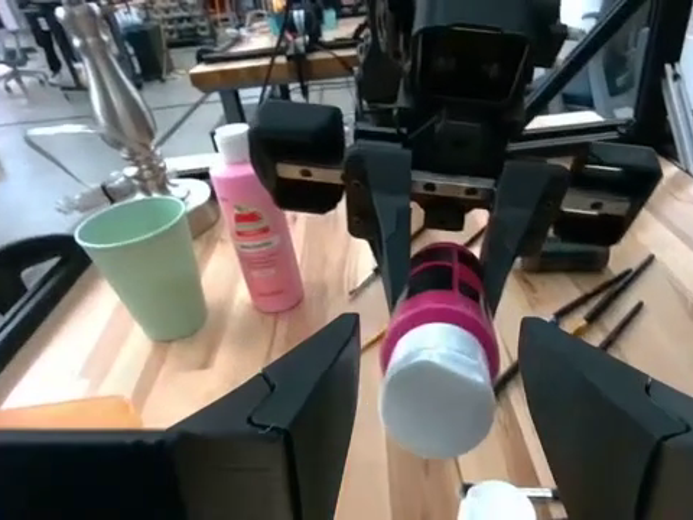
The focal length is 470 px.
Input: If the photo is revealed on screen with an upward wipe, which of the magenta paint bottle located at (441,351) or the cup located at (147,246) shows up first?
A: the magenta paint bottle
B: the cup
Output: A
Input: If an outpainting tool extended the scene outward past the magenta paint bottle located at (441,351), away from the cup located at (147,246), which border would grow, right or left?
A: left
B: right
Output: B
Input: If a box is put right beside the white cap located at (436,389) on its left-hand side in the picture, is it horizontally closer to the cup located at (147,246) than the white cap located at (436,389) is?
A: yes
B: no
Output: A
